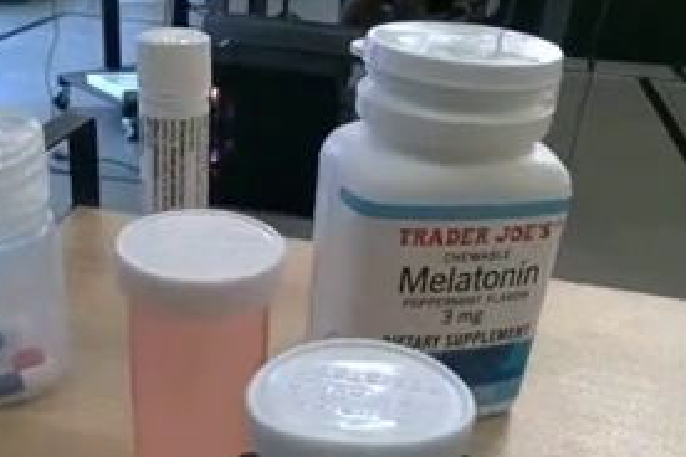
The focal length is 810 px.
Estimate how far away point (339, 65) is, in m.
2.502
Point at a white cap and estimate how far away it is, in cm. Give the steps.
Pixel: (364, 408)
Edge pixels: (249, 420), (473, 420)
Span in pixels = 473 - 249 = 224 px
True span ≈ 2.5 cm
Distance from the camera = focal length · true span / span in pixels = 810 · 2.5 / 224 = 9.0 cm
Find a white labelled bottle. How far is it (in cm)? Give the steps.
Pixel: (175, 48)
Edge pixels: (140, 120), (207, 120)
Span in pixels = 207 - 140 = 67 px
True span ≈ 1.7 cm
Distance from the camera = focal length · true span / span in pixels = 810 · 1.7 / 67 = 20.6 cm
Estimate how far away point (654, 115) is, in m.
3.909
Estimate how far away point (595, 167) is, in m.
3.248
